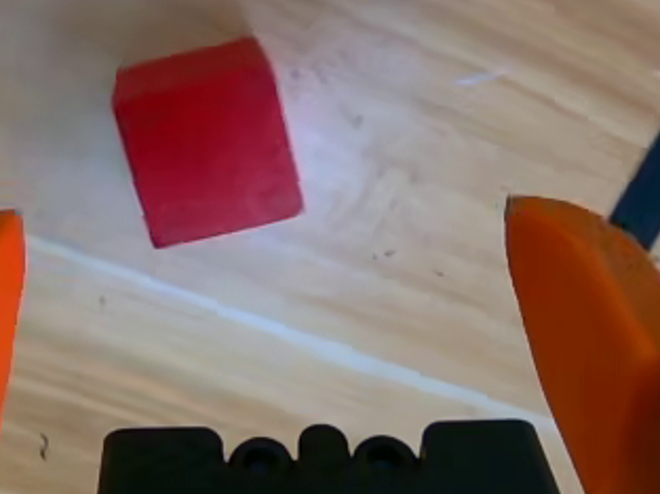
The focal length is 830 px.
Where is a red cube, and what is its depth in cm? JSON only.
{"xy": [197, 112], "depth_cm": 19.7}
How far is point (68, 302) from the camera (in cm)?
25.8
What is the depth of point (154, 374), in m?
0.269
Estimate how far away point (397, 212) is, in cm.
25.6
